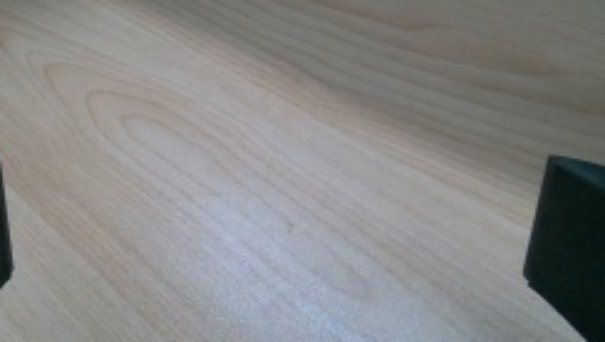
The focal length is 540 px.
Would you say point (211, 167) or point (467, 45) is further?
point (467, 45)

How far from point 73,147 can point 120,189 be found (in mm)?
21

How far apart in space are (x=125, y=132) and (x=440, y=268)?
8.2 cm

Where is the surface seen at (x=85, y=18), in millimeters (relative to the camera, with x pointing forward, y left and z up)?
(177, 76, 53)

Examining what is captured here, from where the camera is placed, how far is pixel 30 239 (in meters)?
0.110

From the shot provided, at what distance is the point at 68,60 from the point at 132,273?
0.278ft

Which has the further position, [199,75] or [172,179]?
[199,75]

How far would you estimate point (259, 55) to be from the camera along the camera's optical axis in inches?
6.56

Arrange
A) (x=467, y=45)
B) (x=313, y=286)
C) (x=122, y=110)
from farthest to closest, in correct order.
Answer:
(x=467, y=45) > (x=122, y=110) > (x=313, y=286)

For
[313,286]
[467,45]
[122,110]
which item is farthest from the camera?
[467,45]

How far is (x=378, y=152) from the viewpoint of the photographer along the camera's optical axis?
14.0 centimetres

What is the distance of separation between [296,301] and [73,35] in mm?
120

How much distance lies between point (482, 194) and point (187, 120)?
0.246 feet

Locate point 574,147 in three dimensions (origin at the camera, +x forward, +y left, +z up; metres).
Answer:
(0.144, -0.066, 0.006)

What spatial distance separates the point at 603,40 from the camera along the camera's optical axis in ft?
0.612

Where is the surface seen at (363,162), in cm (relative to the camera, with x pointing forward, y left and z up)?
(13.7, -1.4, 0.2)

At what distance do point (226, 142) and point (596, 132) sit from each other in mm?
96

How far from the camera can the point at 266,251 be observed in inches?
4.52

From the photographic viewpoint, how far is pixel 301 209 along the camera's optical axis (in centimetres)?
12.4

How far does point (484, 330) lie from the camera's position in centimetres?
10.7

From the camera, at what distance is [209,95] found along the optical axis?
15.1cm

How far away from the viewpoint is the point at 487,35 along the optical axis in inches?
7.24
